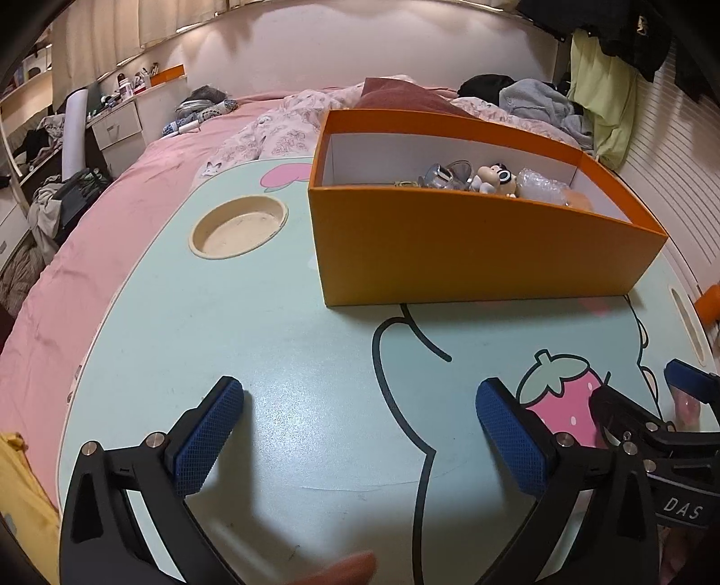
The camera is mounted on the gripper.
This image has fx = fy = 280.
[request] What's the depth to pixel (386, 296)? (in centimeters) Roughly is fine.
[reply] Pixel (386, 296) is at a depth of 14 cm.
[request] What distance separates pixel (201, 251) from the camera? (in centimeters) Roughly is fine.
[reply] From the lens, pixel (201, 251) is about 18 cm away.
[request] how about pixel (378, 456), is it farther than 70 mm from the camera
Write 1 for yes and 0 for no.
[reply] 1
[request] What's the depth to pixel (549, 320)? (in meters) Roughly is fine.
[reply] Relative to the camera, pixel (549, 320) sits at a depth of 0.14 m.
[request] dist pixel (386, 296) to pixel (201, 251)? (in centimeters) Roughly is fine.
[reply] From pixel (386, 296) to pixel (201, 251) it is 14 cm.
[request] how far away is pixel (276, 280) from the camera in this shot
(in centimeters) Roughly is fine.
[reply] From where the picture was taken, pixel (276, 280) is about 16 cm away.
